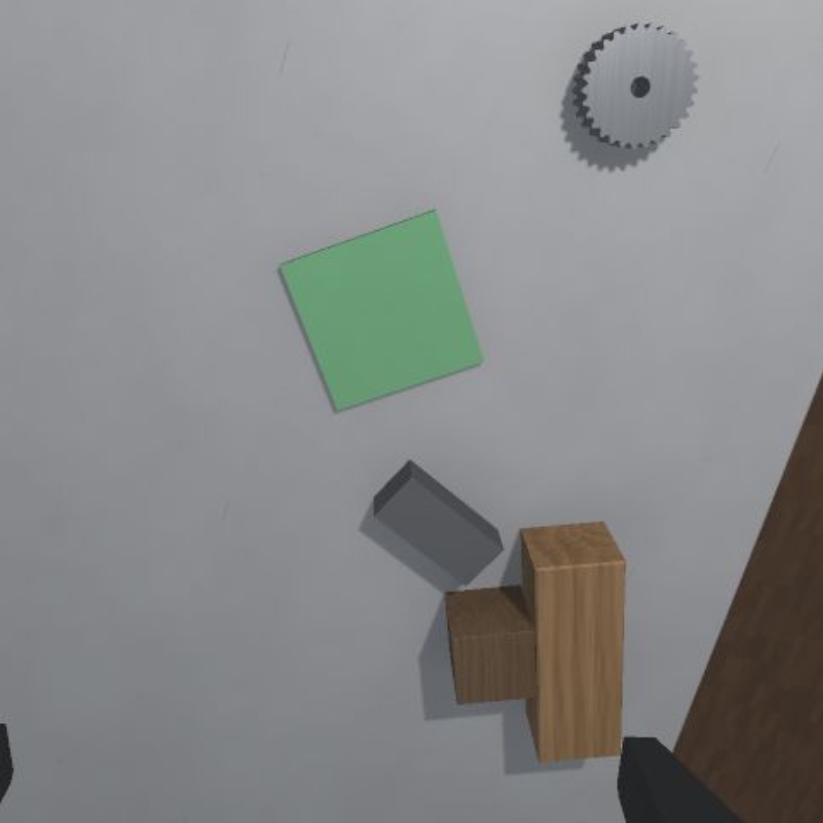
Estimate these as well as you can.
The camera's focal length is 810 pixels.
Q1. Compute the lateral displacement of the block at (438, 523) from the center of the fingertips. Report lengths in inches. Positive means right.
A1. 1.3

Q2. Q: lateral offset of the gear at (654, 86) from the end effector's fingertips. Report lengths in inches. Positive means right.
A2. 4.8

Q3. You're trying to reach the block at (575, 638). Move left or right?
A3. right

